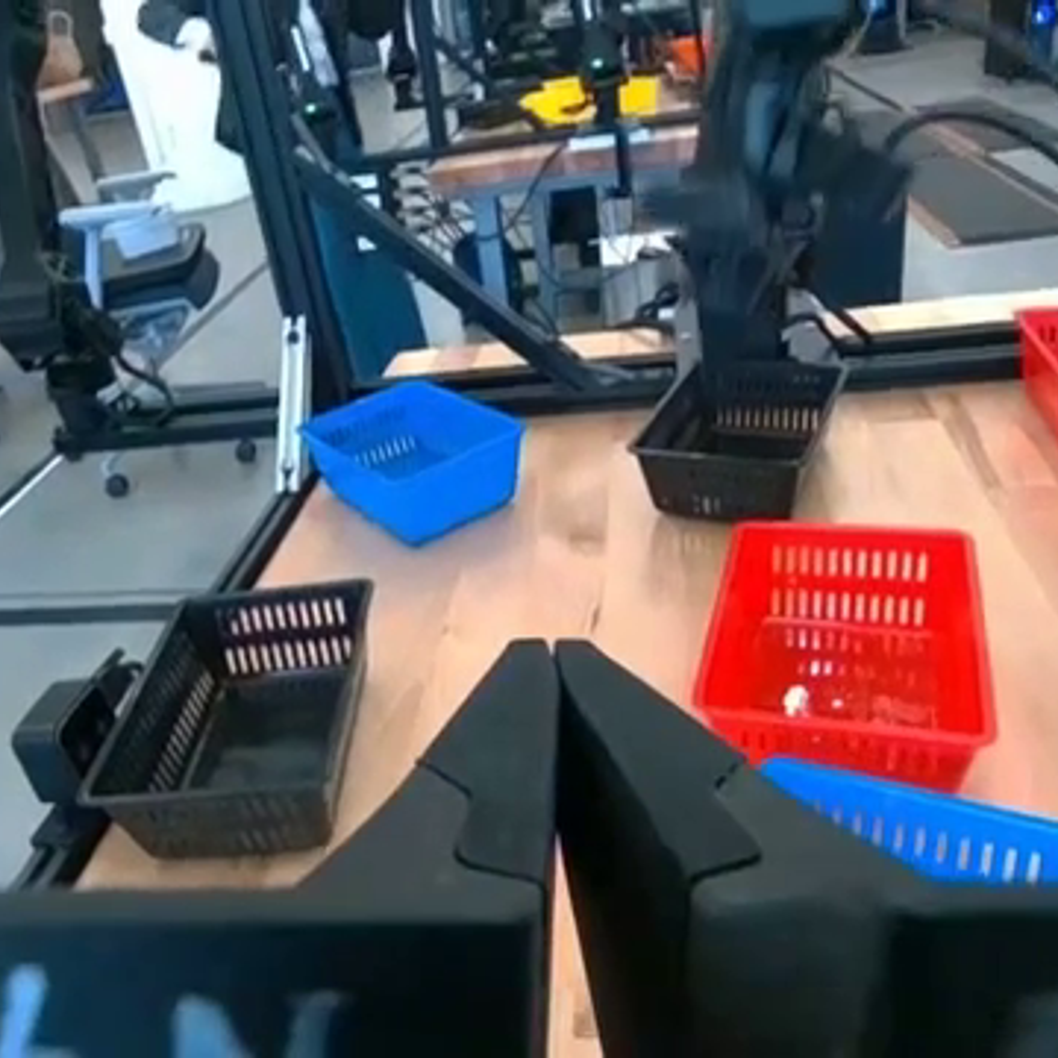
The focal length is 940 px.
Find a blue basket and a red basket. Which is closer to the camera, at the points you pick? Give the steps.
Blue basket: pixel (398, 427), depth ≈ 72.9 cm
Red basket: pixel (841, 677), depth ≈ 45.6 cm
Depths: 45.6 < 72.9
Answer: red basket
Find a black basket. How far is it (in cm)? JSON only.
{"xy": [254, 650], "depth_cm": 52.4}
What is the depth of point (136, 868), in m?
0.422
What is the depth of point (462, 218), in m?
2.049
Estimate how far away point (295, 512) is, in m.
0.709
